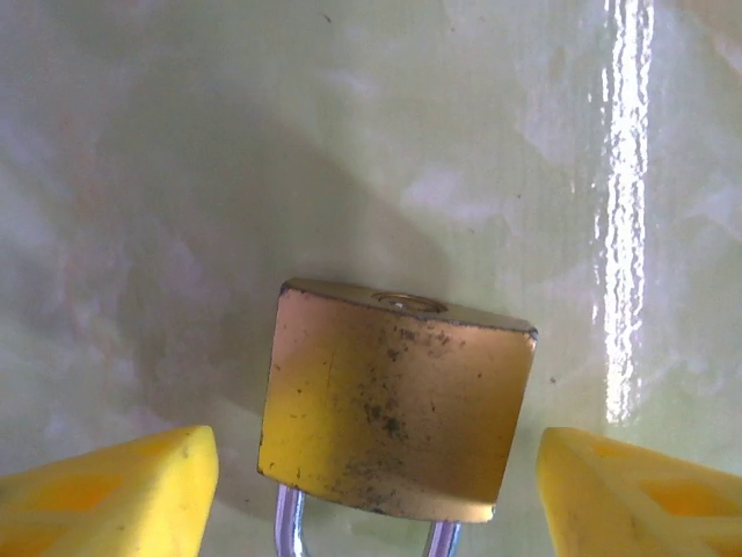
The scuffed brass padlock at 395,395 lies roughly 1.8 centimeters from the fingertips.
